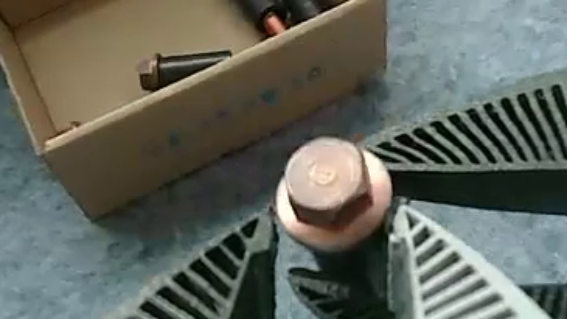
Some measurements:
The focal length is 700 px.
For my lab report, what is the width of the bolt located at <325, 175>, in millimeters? 14 millimeters
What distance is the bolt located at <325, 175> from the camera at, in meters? 0.119 meters
